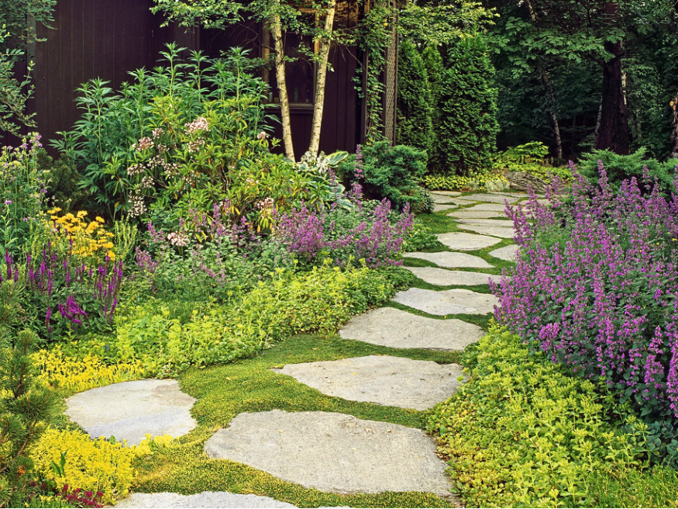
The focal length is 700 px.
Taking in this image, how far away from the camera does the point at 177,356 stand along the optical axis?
12.3 feet

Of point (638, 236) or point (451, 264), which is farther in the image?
point (451, 264)

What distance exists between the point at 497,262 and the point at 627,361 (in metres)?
3.44

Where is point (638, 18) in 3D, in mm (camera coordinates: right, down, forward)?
(5904, -4658, 13770)

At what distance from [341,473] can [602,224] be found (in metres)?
1.84

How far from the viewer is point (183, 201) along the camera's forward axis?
18.4 feet

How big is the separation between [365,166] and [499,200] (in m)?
3.58

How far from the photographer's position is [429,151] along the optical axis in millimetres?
12348

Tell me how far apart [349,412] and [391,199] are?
5.27 meters

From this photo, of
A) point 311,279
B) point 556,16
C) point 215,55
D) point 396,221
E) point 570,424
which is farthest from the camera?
point 556,16

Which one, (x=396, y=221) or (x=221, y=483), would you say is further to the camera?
(x=396, y=221)

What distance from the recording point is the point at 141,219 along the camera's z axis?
229 inches

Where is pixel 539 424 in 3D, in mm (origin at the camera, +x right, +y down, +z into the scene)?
(786, 663, 2730)

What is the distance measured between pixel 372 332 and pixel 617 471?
2.03m

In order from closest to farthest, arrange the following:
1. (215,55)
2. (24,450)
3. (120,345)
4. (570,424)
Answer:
(24,450) < (570,424) < (120,345) < (215,55)

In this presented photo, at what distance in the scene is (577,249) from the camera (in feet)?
11.2

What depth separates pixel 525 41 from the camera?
1353 cm

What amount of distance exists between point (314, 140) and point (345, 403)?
5254mm

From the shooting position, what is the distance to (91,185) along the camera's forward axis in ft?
19.8

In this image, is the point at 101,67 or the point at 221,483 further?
the point at 101,67

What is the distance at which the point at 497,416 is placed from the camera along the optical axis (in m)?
2.90

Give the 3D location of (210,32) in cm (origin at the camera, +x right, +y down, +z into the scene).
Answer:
(-169, -291, 910)

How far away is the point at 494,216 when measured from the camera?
8944 millimetres
